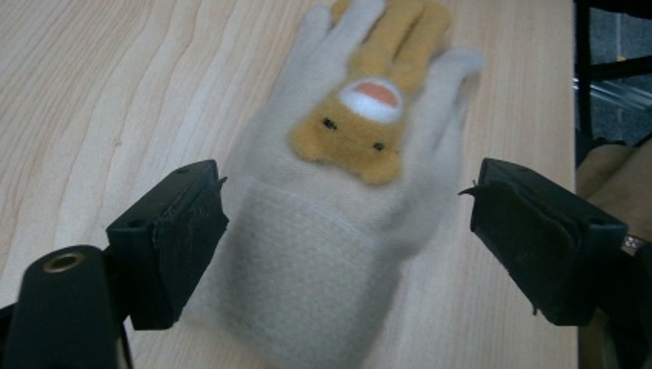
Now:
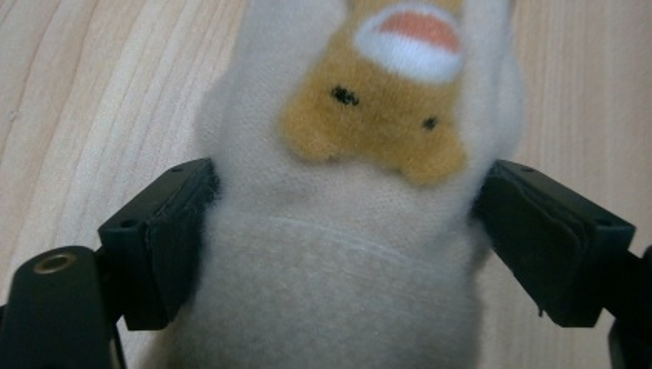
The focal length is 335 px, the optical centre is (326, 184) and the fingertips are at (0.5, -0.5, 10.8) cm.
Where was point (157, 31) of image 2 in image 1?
[217, 86]
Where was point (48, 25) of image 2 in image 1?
[140, 81]
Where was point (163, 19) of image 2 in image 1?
[222, 77]
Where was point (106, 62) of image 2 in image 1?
[181, 107]
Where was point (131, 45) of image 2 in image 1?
[199, 96]
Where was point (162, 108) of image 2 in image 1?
[219, 142]
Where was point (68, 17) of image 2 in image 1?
[154, 75]
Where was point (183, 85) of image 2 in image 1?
[235, 125]
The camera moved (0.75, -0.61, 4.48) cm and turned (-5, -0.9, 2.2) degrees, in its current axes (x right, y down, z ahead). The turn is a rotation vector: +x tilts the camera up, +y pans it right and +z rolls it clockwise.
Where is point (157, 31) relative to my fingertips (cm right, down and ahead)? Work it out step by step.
Match in image 1: (217, 86)
Lens distortion: small
With the camera's turn undone = (217, 86) rotated by (5, 0.9, -2.2) degrees = (215, 58)
Disparity in x = 215 − 157 = 58 px
Pixels from centre = 215 − 326 = -111 px
Depth = (focal length × move right − pixels from centre × move ahead) ÷ disparity = (335 × 0.75 − (-111) × 4.48) ÷ 58 = (251.25 − (-497.28)) ÷ 58 = 748.53 ÷ 58 = 12.9 cm
Right of the camera = (x − centre x) × depth ÷ focal length = (157 − 326) × 12.9 ÷ 335 = -6.5 cm
Down from the camera = (y − centre y) × depth ÷ focal length = (31 − 184) × 12.9 ÷ 335 = -5.9 cm
From the fingertips = (right, down, depth) − fingertips = (-6.5, -5.9, 12.9) − (0.5, -0.5, 10.8) = (-7.0, -5.4, 2.1) cm
Between the fingers? no
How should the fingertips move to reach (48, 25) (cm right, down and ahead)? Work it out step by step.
Match in image 1: (140, 81)
Lens distortion: small
With the camera's turn undone = (140, 81) rotated by (5, 0.9, -2.2) degrees = (137, 57)
Disparity in x = 137 − 48 = 89 px
Pixels from centre = 137 − 326 = -189 px
Depth = (focal length × move right − pixels from centre × move ahead) ÷ disparity = (335 × 0.75 − (-189) × 4.48) ÷ 89 = (251.25 − (-846.72)) ÷ 89 = 1097.97 ÷ 89 = 12.3 cm
Right of the camera ≈ -10.3 cm
Down from the camera ≈ -6.0 cm
From the fingertips = (right, down, depth) − fingertips = (-10.3, -6.0, 12.3) − (0.5, -0.5, 10.8) = (-10.8, -5.5, 1.5) cm
Between the fingers? no
